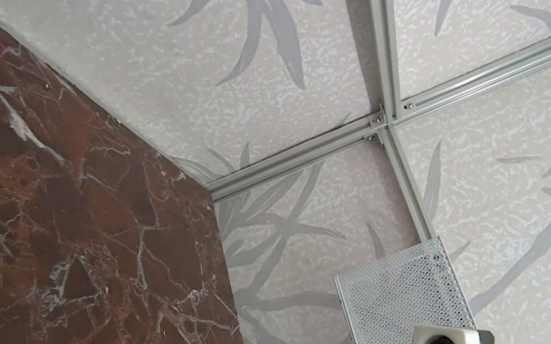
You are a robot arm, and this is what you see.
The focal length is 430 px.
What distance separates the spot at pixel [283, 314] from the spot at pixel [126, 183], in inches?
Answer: Approximately 14.7 in.
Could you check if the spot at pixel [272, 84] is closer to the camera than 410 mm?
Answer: No.
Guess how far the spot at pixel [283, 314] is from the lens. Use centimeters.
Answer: Approximately 78.1 cm.
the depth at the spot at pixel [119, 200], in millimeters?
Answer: Approximately 545 mm.
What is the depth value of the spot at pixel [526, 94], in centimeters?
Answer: Approximately 78.7 cm.
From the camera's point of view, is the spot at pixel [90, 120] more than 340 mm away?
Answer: Yes.
